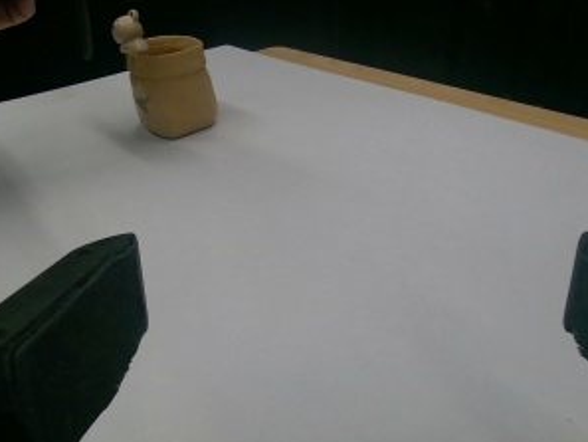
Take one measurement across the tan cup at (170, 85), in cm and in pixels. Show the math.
True size ≈ 7.1 cm
Edge pixels: (133, 95), (208, 77)
Size in pixels = √((208 − 133)² + (95 − 77)²) = 77 px
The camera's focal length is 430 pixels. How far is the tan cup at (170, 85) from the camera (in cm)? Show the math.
Distance from the camera = focal length × true size ÷ size in pixels = 430 × 7.1 ÷ 77 = 39.6 cm
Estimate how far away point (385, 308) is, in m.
0.228
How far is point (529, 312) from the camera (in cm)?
22.1
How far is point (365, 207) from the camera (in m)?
0.306
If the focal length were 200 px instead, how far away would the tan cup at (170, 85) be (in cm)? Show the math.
Distance from the camera = focal length × true size ÷ size in pixels = 200 × 7.1 ÷ 77 = 18.4 cm
